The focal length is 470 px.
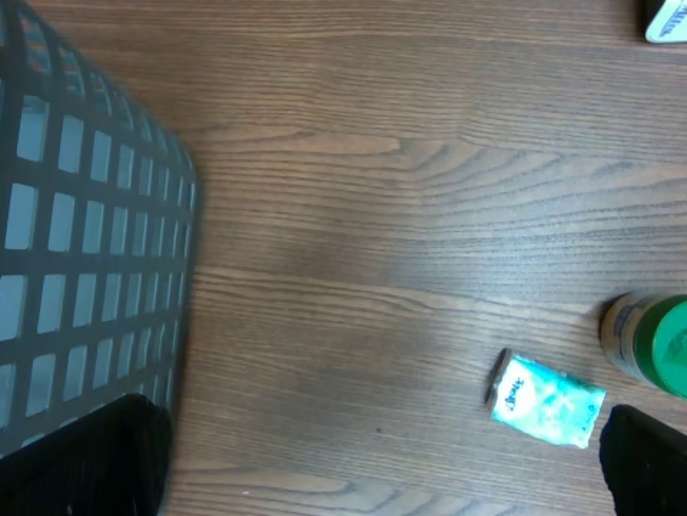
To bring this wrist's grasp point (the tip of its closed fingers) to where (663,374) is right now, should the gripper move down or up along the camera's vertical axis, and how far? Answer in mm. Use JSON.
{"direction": "down", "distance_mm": 38}

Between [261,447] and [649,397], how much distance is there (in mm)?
317

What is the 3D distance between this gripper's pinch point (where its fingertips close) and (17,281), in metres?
0.17

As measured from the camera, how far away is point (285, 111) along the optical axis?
1.312ft

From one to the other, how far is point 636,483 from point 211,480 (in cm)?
39.1

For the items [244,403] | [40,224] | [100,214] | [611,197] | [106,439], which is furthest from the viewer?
[244,403]

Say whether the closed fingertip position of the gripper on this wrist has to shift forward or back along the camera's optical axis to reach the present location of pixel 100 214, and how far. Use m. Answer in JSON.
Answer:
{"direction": "forward", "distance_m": 0.154}

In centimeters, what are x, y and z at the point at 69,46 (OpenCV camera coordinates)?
(-12.8, -9.9, 22.7)

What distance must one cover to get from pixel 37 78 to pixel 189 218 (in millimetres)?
194

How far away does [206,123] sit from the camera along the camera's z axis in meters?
0.41

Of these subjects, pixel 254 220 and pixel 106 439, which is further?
pixel 254 220

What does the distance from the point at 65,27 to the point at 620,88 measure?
484 mm

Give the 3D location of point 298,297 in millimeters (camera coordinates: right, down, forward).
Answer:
(-37, 33, 393)

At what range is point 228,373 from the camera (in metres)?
0.40

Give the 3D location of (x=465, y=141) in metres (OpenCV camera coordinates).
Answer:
(0.101, -0.096, 0.374)

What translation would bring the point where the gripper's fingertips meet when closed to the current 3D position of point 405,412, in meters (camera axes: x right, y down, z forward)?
(0.044, 0.091, 0.281)

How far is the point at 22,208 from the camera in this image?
193 mm

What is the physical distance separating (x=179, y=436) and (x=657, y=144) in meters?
0.46

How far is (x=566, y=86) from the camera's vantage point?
36.3 centimetres

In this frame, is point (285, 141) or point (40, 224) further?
point (285, 141)

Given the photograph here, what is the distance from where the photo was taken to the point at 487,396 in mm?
365

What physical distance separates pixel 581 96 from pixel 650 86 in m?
0.06

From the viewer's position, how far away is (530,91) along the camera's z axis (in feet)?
1.21

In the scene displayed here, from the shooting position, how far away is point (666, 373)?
268 mm

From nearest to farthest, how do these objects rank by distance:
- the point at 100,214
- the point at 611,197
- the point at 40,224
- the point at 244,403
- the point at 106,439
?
the point at 106,439, the point at 40,224, the point at 100,214, the point at 611,197, the point at 244,403

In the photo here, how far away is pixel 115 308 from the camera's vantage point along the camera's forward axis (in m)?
0.27
